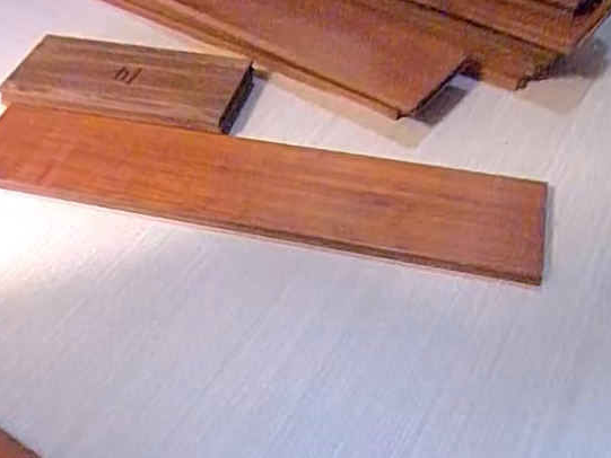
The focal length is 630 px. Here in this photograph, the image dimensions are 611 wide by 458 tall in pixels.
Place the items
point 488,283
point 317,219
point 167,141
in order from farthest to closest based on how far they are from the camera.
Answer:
1. point 167,141
2. point 317,219
3. point 488,283

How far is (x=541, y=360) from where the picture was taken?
0.553 metres

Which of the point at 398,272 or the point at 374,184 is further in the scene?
the point at 374,184

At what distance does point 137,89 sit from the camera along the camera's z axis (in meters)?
0.820

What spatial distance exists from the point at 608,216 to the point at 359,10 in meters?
0.497

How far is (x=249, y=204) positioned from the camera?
0.701 metres

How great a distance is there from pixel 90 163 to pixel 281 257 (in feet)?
0.912

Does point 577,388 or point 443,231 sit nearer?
point 577,388

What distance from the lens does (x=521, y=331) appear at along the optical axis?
0.573 metres

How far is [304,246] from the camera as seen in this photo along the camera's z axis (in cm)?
66.4

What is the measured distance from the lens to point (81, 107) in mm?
819

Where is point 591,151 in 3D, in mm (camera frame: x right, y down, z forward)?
(333, -90, 740)

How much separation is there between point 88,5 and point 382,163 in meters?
0.674

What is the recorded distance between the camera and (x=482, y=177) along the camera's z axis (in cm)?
69.7

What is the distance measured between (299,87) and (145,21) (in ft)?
1.109

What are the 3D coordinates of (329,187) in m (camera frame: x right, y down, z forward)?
(0.026, -0.045, 0.699)

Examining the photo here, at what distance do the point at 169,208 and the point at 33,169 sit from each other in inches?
7.46

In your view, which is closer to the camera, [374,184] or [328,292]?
[328,292]

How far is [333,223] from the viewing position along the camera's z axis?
67.2 centimetres

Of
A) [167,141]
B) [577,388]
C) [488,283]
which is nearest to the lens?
[577,388]

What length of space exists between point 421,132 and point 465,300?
268 millimetres

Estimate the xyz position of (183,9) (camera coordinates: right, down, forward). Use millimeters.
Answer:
(-181, -325, 940)

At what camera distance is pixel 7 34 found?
1.165 m
